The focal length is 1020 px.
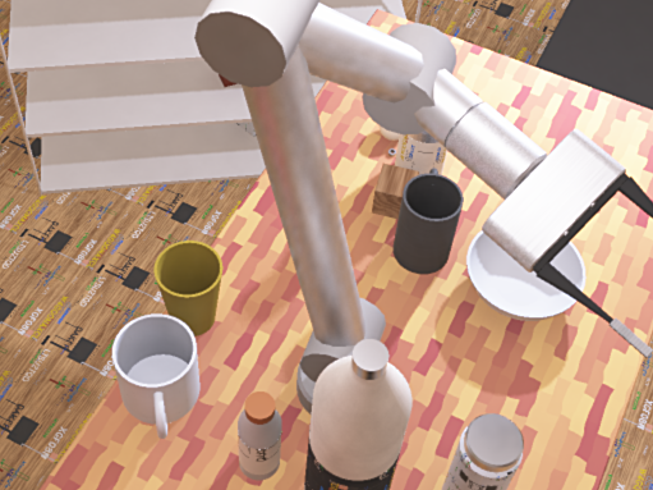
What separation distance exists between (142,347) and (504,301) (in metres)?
0.438

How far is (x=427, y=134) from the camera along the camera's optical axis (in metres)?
1.258

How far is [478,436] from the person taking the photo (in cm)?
98.0

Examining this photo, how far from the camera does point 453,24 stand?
2.905m

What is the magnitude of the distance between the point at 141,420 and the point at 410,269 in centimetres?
37.6

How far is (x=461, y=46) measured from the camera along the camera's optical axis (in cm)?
151.2

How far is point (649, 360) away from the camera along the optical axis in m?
2.299

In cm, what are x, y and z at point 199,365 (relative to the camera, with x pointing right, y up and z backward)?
(-14.6, -13.9, -117.9)

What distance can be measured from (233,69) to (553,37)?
1922mm

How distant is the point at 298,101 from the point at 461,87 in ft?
0.666

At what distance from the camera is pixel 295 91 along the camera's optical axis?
2.579ft

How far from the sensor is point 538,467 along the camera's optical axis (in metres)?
1.130

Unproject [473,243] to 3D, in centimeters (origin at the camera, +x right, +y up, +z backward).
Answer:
(17.9, 0.2, -124.4)

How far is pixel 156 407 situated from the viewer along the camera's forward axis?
1.061 m

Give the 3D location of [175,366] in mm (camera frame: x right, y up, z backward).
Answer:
(-173, -139, -1171)

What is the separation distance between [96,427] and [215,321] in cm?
18.6

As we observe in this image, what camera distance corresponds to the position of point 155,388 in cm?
106.4
